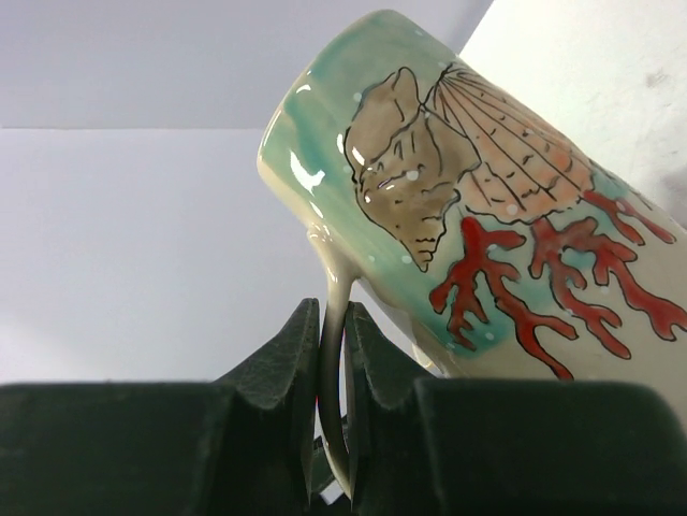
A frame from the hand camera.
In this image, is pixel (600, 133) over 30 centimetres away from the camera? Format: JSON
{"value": true}

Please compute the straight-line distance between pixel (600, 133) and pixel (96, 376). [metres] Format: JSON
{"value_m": 0.766}

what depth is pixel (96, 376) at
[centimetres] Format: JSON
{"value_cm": 67.4}

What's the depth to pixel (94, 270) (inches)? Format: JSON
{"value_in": 28.2}

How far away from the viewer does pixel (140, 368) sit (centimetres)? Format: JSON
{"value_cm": 69.0}

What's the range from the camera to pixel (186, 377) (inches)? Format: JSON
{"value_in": 27.5}

